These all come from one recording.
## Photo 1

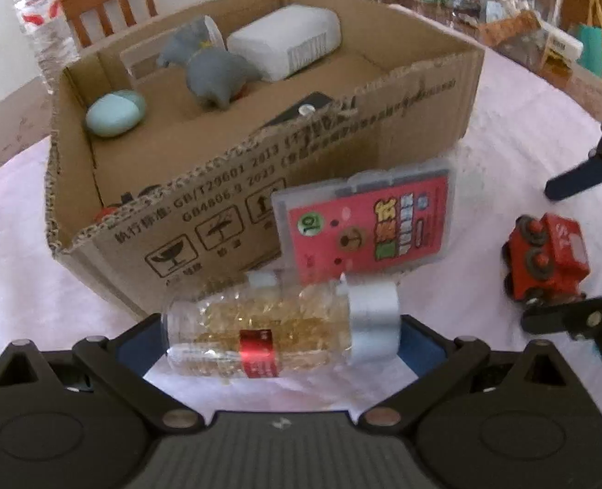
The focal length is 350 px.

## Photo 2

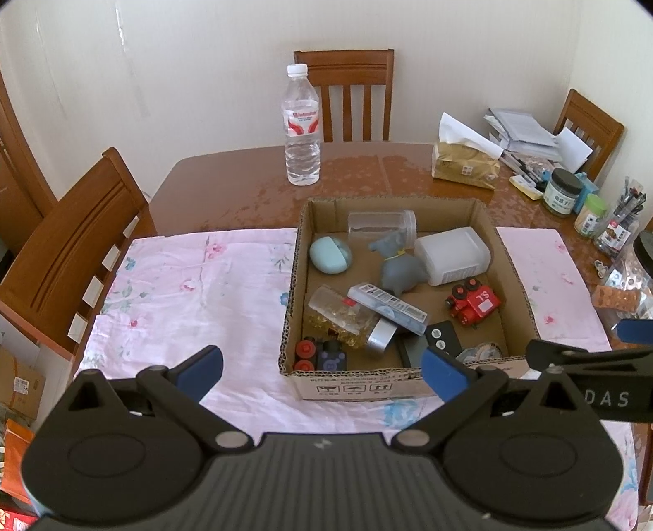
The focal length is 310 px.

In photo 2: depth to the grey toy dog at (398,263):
34.7 centimetres
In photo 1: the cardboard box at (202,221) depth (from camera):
13.5 centimetres
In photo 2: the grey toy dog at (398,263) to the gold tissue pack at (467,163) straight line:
31.2 centimetres
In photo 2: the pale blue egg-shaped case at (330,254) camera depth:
38.6 centimetres
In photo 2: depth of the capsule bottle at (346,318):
30.2 centimetres
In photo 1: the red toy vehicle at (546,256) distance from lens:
14.3 centimetres
